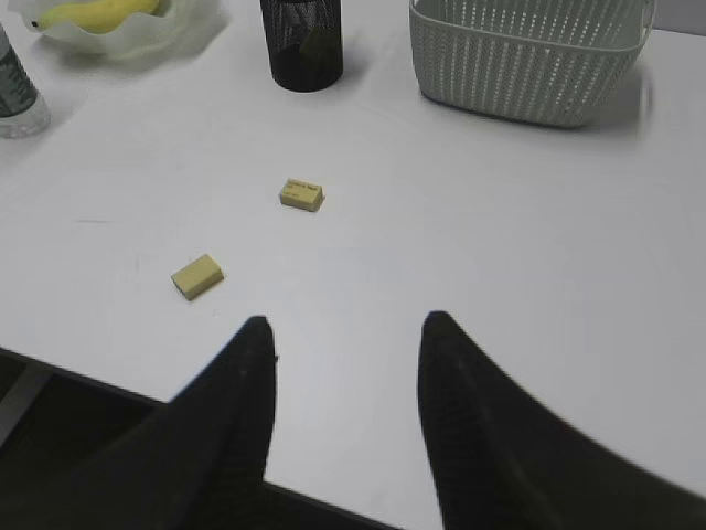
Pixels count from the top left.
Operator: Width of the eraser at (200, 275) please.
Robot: approx. 2.2 centimetres
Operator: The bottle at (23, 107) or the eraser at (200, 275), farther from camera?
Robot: the bottle
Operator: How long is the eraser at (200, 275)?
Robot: approx. 3.2 centimetres
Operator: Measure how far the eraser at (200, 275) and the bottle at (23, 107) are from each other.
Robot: approx. 25.1 centimetres
